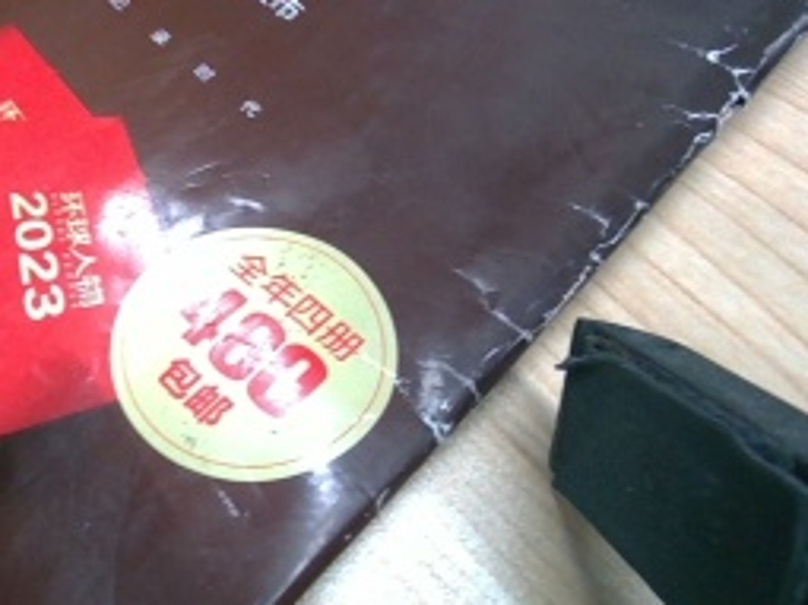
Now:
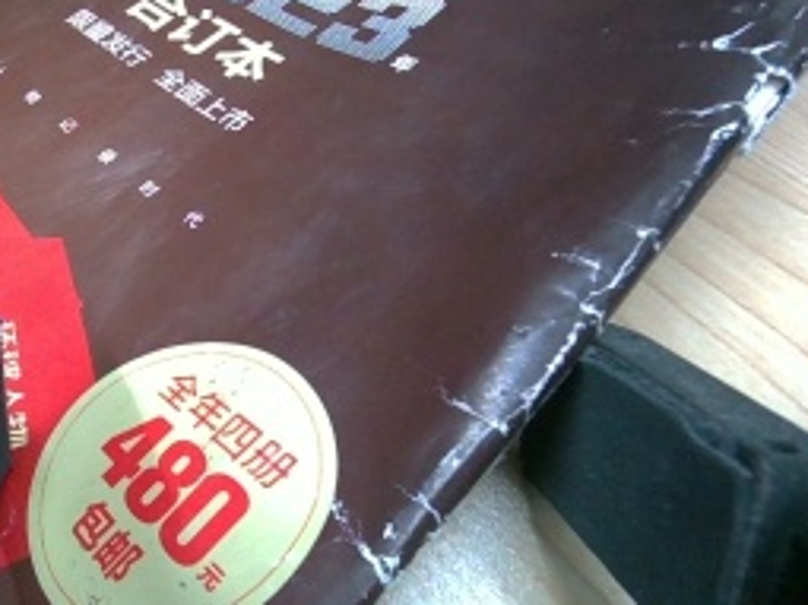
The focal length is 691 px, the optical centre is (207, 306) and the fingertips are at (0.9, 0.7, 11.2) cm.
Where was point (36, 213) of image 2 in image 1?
[94, 92]
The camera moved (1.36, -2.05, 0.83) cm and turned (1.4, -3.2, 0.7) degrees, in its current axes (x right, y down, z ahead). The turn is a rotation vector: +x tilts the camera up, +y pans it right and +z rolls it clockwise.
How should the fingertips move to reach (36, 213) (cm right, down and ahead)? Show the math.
Same point in image 1: (94, 92)
Lens distortion: small
With the camera's turn undone = (94, 92) rotated by (-1.4, 3.2, -0.7) degrees = (132, 113)
Parallax in y = 113 - 213 = -100 px
Pixels from centre = 113 - 306 = -193 px
Depth = (focal length × move down - pixels from centre × move ahead) / parallax = (691 × (-2.05) - (-193) × 0.83) / (-100) = (-1416.55 - (-160.19)) / (-100) = -1256.36 / (-100) = 12.6 cm
Right of the camera = (x - centre x) × depth / focal length = (36 - 207) × 12.6 / 691 = -3.1 cm
Down from the camera = (y - centre y) × depth / focal length = (213 - 306) × 12.6 / 691 = -1.7 cm
Offset = (right, down, depth) - fingertips = (-3.1, -1.7, 12.6) - (0.9, 0.7, 11.2) = (-4.0, -2.4, 1.4) cm
If I closed now, would that point be between the fingertips? no
